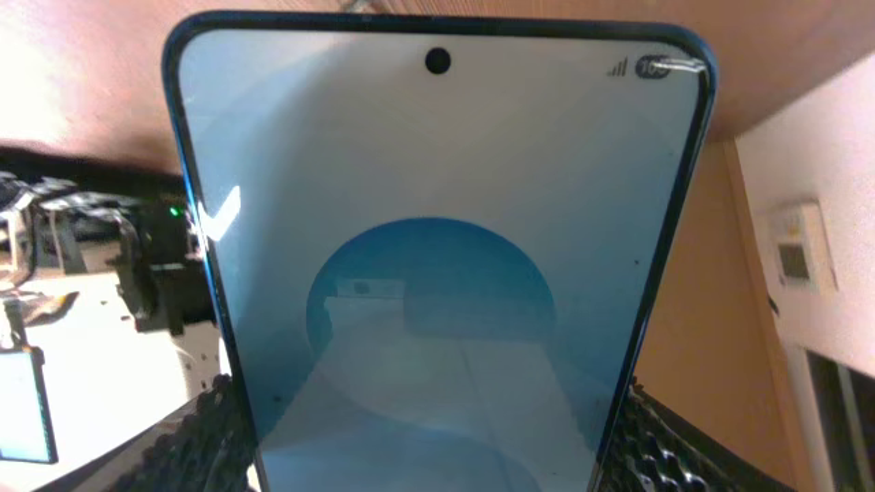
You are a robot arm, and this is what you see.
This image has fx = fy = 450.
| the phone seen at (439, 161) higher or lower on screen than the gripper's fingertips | higher |
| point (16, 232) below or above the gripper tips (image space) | above |
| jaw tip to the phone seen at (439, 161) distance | 2.2 in |
